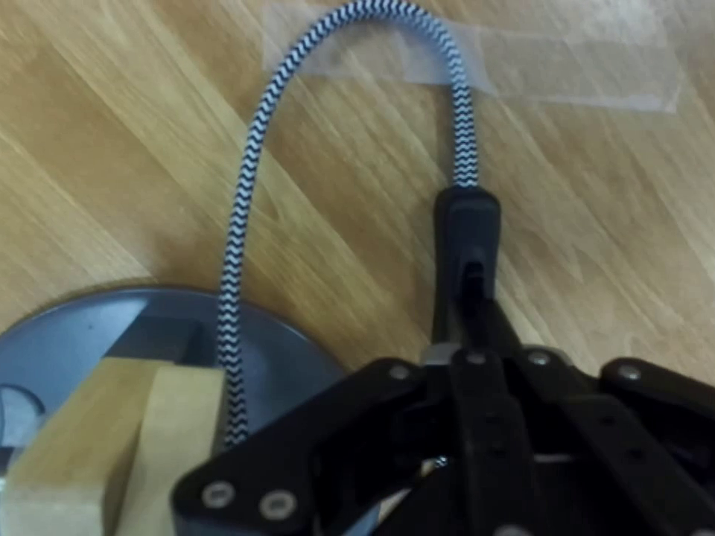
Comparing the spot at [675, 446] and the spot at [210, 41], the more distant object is the spot at [210, 41].
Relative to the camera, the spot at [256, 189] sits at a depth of 16.5 centimetres.
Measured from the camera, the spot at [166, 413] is 11.6 centimetres away.
